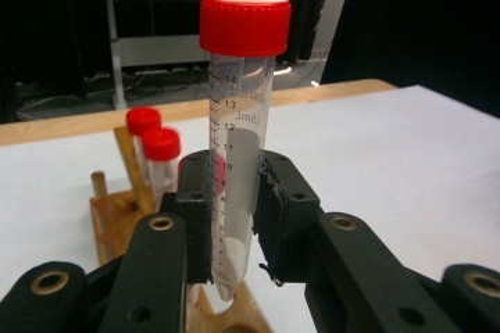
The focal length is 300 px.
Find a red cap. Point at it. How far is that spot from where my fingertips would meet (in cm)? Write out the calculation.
Where the fingertips would meet: pixel (231, 186), depth ≈ 11.4 cm
Red cap: pixel (243, 24), depth ≈ 6.1 cm
Ahead = object depth − fingertip depth = 6.1 − 11.4 = -5.3 cm
Right of the fingertips ≈ -0.2 cm
Down from the fingertips ≈ -3.6 cm
Straight-line distance = √(ahead² + right² + down²) = √((-5.3)² + (-0.2)² + (-3.6)²) = 6.4 cm
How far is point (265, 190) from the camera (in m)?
0.09
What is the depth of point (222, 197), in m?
0.09
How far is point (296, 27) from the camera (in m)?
2.39
